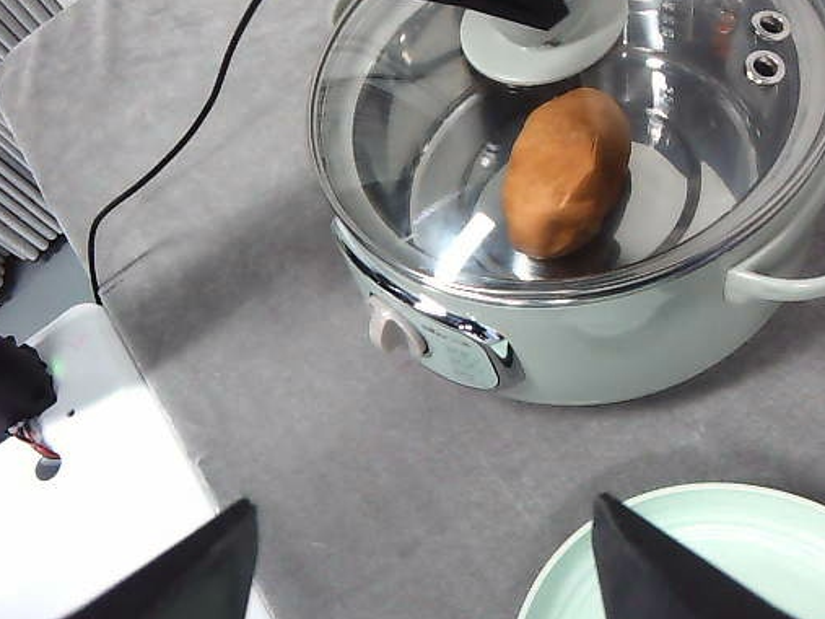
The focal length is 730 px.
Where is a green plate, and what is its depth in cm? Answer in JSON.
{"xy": [801, 554], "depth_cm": 34.3}
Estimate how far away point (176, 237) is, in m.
0.54
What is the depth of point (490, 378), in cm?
34.9
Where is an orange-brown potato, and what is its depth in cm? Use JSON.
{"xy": [568, 158], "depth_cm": 35.9}
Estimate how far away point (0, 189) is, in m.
1.49
